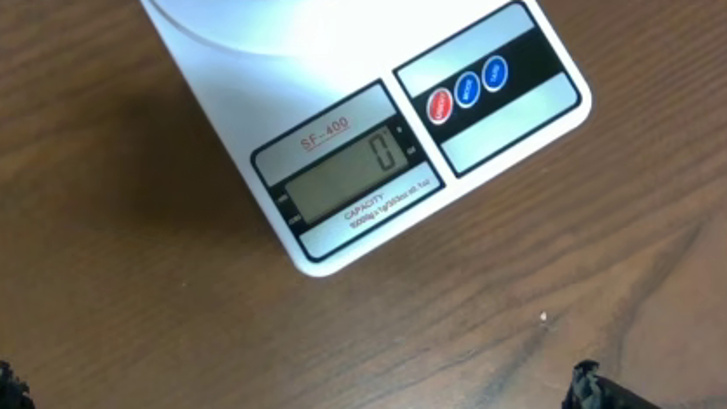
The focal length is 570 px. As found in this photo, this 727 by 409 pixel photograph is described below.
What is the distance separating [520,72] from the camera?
0.844 ft

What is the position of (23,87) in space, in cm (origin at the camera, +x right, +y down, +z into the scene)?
(-16.7, -5.7, 26.0)

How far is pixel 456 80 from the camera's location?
254 millimetres

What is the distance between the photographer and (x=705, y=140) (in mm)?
277

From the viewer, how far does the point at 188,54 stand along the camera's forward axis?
0.798ft

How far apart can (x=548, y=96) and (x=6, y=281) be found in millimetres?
260

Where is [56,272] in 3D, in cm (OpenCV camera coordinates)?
(-14.2, 3.1, 24.6)

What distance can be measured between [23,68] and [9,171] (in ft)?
0.172

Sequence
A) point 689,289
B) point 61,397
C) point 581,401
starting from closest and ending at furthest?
point 581,401 < point 61,397 < point 689,289

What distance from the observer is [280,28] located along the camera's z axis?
23.5cm

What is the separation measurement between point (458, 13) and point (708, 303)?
0.168 meters

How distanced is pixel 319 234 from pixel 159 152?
8.8 cm

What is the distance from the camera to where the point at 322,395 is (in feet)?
0.803

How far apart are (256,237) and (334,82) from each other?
7.8cm

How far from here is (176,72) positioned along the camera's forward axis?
0.873 feet

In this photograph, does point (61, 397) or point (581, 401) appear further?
point (61, 397)

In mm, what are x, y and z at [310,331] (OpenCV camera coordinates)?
(-24, 56, 249)

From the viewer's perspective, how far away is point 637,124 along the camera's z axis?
0.906 ft

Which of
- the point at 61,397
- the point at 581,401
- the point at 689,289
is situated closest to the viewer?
the point at 581,401

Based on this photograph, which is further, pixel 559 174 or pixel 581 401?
pixel 559 174

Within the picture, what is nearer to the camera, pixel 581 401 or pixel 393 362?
pixel 581 401

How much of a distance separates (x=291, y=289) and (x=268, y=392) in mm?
46

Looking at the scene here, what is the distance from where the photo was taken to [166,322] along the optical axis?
9.66 inches
